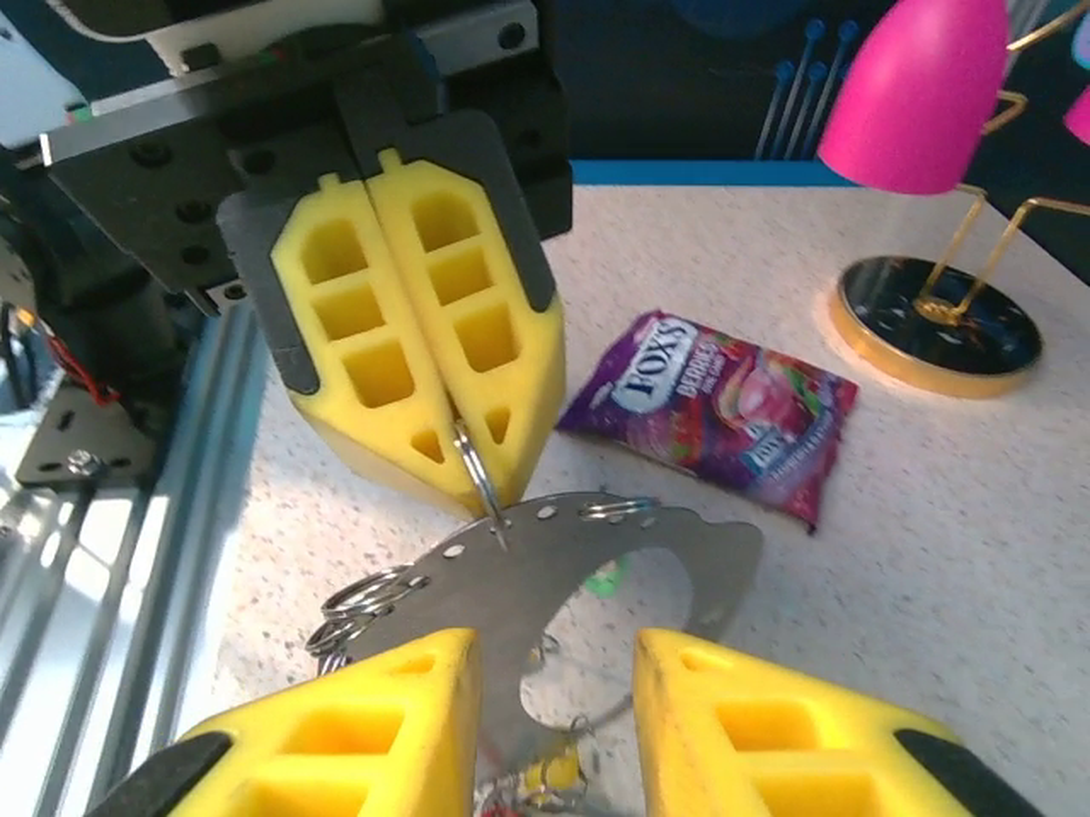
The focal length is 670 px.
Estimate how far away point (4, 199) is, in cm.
30.3
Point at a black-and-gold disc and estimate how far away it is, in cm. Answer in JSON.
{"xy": [978, 356], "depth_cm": 48.3}
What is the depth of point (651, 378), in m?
0.42
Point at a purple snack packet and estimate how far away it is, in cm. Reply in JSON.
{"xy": [733, 412], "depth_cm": 40.4}
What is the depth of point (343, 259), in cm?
12.2
